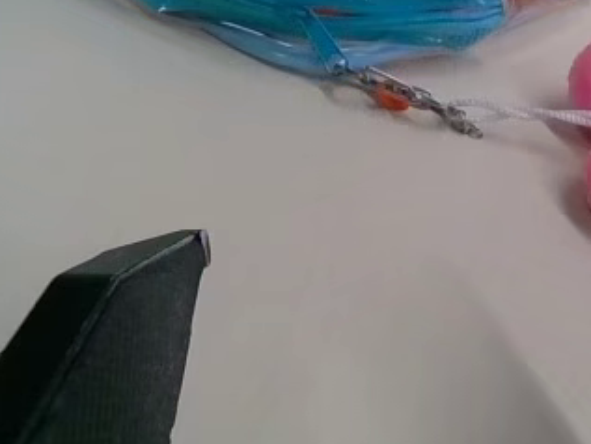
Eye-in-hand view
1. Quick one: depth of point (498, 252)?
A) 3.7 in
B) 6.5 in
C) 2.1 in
B
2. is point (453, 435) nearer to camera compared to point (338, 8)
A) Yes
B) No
A
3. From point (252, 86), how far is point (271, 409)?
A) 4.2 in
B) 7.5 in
A
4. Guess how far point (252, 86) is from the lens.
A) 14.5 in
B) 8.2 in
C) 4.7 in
B
